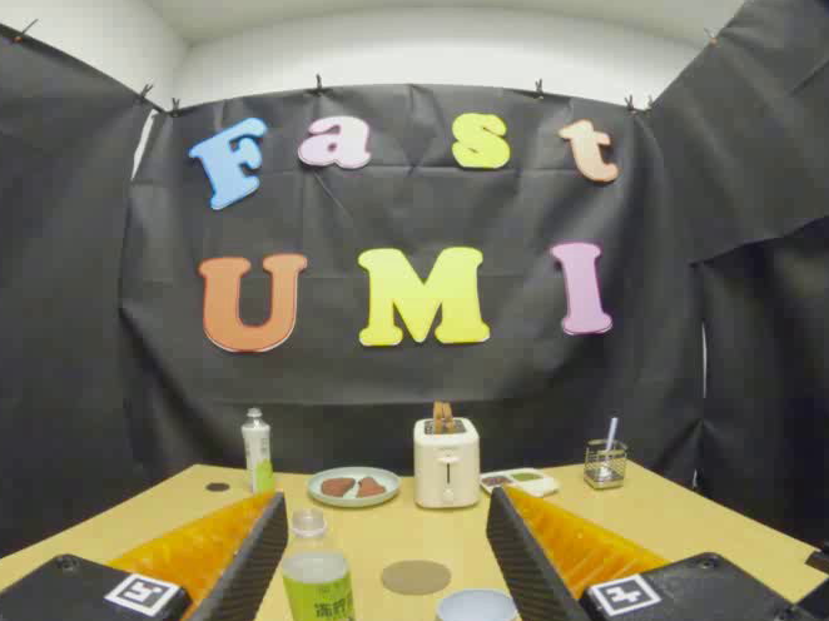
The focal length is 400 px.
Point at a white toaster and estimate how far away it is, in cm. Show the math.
Location: (447, 451)
Endpoints: (414, 464), (478, 461)
Apparent size = sqrt((478 - 414)^2 + (464 - 461)^2) = 64 px
Real size: about 11.9 cm
Depth = focal length * real size / apparent size = 400 * 11.9 / 64 = 74.4 cm
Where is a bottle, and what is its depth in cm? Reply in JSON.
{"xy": [313, 564], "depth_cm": 27.0}
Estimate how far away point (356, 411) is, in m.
1.004
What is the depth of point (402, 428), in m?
1.000
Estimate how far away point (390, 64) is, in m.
1.162
